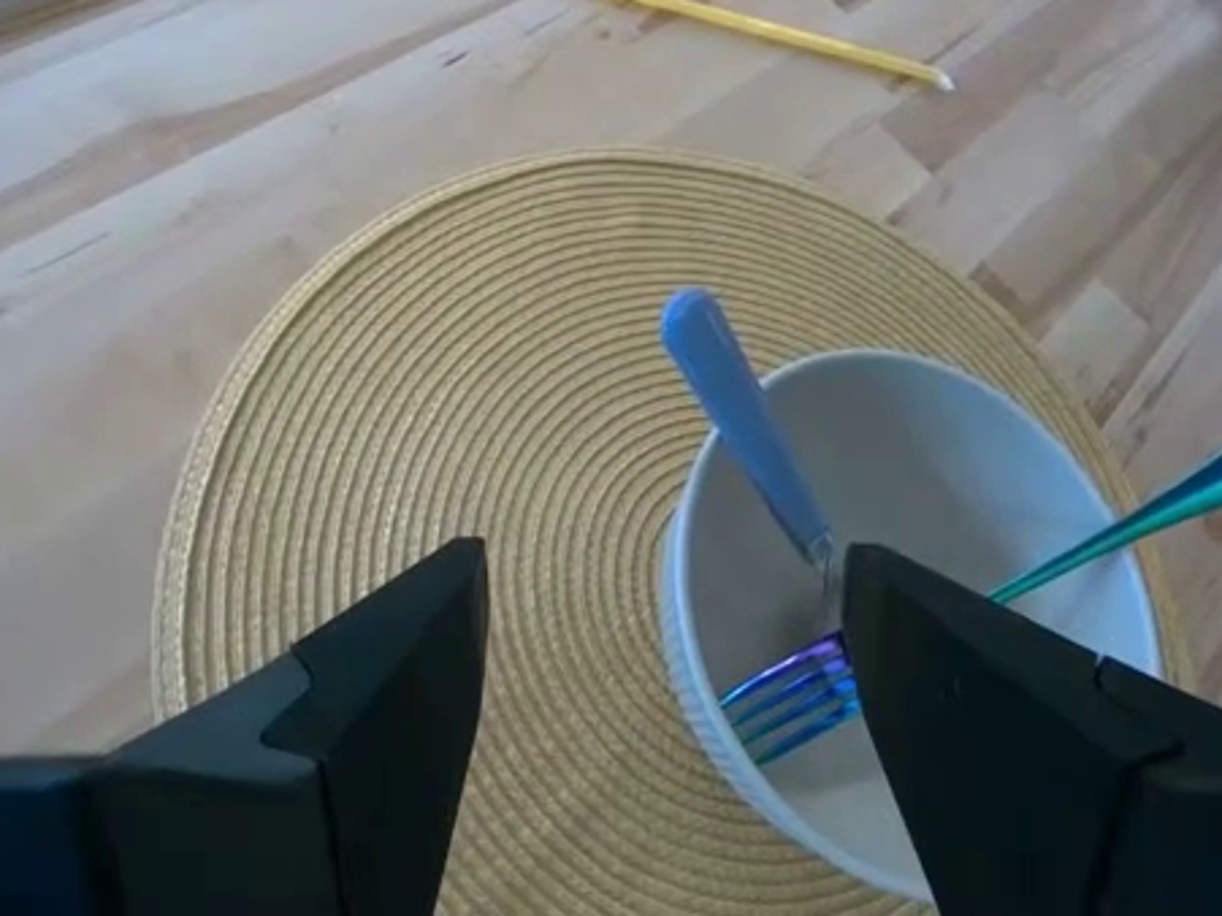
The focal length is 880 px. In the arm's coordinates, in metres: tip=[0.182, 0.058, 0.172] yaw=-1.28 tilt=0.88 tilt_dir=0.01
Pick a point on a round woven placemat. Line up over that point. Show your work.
Round woven placemat: at (432, 405)
Where the gripper would land: (440, 777)
Offset right in the picture ~ -0.014 m
Offset up in the picture ~ 0.130 m
Picture right, in the arm's axes = (cos(yaw), sin(yaw)) = (cos(-1.28), sin(-1.28)) = (0.287, -0.958)
Picture up, in the arm's axes = (-sin(yaw), cos(yaw)) = (0.958, 0.287)
Move = offset right * picture right + offset up * picture up = -0.014 * (0.287, -0.958) + 0.130 * (0.958, 0.287) = (0.121, 0.051) m
New position = tip + move = (0.182, 0.058) + (0.121, 0.051) = (0.303, 0.109) m
Distance to move = sqrt(0.121**2 + 0.051**2) = 0.131 m
Lined up before the move (within 0.02 m)? 0.131 >= 0.02, so no
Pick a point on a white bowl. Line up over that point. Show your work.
White bowl: at (963, 497)
Where the gripper would land: (440, 777)
Offset right in the picture ~ 0.177 m
Offset up in the picture ~ 0.097 m
Picture right, in the arm's axes = (cos(yaw), sin(yaw)) = (cos(-1.28), sin(-1.28)) = (0.287, -0.958)
Picture up, in the arm's axes = (-sin(yaw), cos(yaw)) = (0.958, 0.287)
Move = offset right * picture right + offset up * picture up = 0.177 * (0.287, -0.958) + 0.097 * (0.958, 0.287) = (0.144, -0.142) m
New position = tip + move = (0.182, 0.058) + (0.144, -0.142) = (0.326, -0.084) m
Distance to move = sqrt(0.144**2 + (-0.142)**2) = 0.202 m
Lined up before the move (within 0.02 m)? 0.202 >= 0.02, so no
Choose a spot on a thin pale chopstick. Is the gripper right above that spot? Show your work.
Thin pale chopstick: at (676, 4)
Where the gripper would land: (440, 777)
Offset right in the picture ~ 0.088 m
Offset up in the picture ~ 0.381 m
Picture right, in the arm's axes = (cos(yaw), sin(yaw)) = (cos(-1.28), sin(-1.28)) = (0.287, -0.958)
Picture up, in the arm's axes = (-sin(yaw), cos(yaw)) = (0.958, 0.287)
Move = offset right * picture right + offset up * picture up = 0.088 * (0.287, -0.958) + 0.381 * (0.958, 0.287) = (0.390, 0.025) m
New position = tip + move = (0.182, 0.058) + (0.390, 0.025) = (0.572, 0.083) m
Distance to move = sqrt(0.390**2 + 0.025**2) = 0.391 m
Lined up (within 0.02 m)? 0.391 >= 0.02, so no
